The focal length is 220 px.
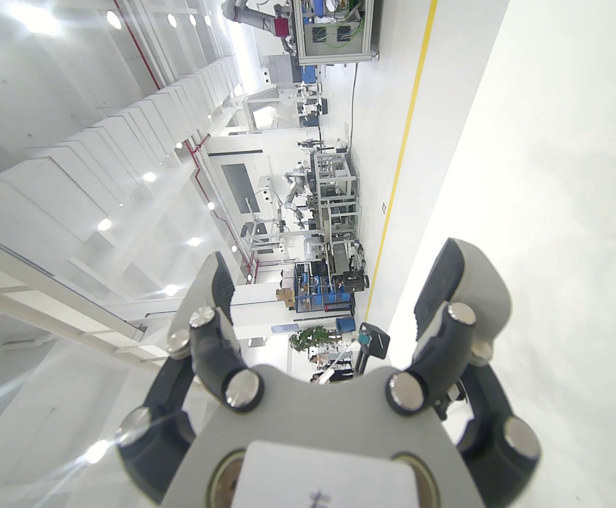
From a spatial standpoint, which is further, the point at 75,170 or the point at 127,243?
the point at 127,243

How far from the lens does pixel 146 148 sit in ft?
11.921

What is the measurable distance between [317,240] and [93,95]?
450.5 centimetres

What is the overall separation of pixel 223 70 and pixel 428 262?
23.569 feet

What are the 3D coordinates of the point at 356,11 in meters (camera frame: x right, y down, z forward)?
(0.311, -2.357, 2.235)

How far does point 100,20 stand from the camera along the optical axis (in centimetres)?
341.4

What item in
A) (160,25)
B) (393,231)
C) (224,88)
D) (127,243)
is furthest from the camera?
(224,88)

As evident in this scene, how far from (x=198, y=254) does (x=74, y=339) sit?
2576mm

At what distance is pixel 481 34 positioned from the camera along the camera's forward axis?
112.8 cm

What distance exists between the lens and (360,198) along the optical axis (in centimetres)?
409.4

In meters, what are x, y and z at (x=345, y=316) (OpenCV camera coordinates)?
(0.498, 2.087, 5.676)

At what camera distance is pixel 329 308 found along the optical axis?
5.548 meters

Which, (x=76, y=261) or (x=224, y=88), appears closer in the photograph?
(x=76, y=261)

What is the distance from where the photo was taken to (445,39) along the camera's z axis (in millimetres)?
1405

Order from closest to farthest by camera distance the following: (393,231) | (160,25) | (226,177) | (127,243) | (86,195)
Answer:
(393,231) < (86,195) < (127,243) < (160,25) < (226,177)

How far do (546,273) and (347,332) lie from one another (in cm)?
591.8

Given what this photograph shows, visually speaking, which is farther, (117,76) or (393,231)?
(117,76)

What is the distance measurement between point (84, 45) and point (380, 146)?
15.778 feet

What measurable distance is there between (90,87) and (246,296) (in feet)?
16.199

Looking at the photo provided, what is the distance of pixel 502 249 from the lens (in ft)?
0.867

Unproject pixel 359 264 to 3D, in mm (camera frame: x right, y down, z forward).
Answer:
(667, 554, 4386)

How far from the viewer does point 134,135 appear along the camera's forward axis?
3.424 metres

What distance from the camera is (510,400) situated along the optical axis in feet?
0.873
